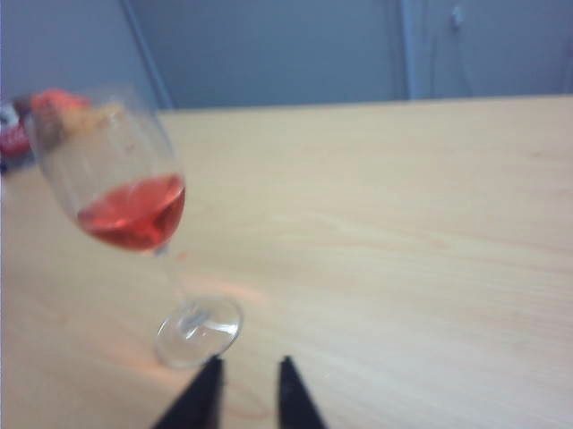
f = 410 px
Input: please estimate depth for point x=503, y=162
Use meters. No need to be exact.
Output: 0.47 meters
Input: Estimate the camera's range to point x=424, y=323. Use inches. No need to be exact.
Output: 12 inches
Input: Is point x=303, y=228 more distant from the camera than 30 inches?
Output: No
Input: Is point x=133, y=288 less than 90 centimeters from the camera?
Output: Yes
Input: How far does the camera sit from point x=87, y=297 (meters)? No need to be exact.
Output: 0.44 meters
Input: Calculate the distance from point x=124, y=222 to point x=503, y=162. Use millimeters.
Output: 411 millimeters
